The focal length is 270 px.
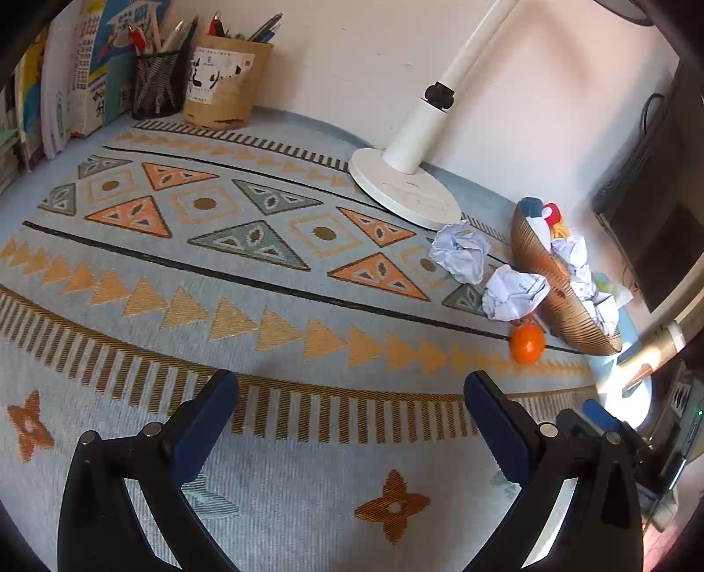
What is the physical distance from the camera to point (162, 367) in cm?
10.7

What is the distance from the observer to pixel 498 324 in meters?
0.239

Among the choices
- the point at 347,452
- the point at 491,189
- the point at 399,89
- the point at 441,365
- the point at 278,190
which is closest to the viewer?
the point at 347,452

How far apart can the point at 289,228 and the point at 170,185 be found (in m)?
0.114

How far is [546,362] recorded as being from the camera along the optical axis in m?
0.240

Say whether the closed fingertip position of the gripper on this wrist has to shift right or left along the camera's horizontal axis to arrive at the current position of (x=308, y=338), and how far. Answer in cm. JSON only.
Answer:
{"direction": "left", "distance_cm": 2.3}

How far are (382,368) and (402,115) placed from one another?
357 millimetres

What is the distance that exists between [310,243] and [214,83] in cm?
23.2

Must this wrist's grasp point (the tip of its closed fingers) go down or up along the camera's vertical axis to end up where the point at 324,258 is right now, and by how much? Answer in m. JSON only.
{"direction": "up", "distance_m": 0.061}

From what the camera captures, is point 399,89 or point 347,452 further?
point 399,89

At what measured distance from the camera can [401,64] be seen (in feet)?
0.876

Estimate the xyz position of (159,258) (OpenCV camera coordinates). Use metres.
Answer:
(-0.119, -0.022, 0.139)

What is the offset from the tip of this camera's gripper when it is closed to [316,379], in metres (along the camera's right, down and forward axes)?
(-0.017, 0.011, 0.008)

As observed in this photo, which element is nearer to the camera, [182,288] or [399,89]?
[182,288]

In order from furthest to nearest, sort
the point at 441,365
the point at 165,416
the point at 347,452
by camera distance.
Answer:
the point at 441,365 > the point at 347,452 > the point at 165,416

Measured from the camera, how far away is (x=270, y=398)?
123 millimetres

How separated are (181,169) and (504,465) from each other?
0.297 m

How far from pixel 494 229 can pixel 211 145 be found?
426mm

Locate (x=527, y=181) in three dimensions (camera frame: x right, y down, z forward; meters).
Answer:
(0.340, -0.213, 0.401)

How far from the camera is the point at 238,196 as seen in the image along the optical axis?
7.89 inches

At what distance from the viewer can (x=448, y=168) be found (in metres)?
0.401

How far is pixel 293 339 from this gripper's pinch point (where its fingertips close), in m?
0.036

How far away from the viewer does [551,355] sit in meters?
0.254

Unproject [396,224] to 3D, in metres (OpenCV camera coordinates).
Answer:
(0.048, -0.070, 0.266)

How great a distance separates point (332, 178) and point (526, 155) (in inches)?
14.35

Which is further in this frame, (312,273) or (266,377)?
(312,273)

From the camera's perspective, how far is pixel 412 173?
33.2 cm
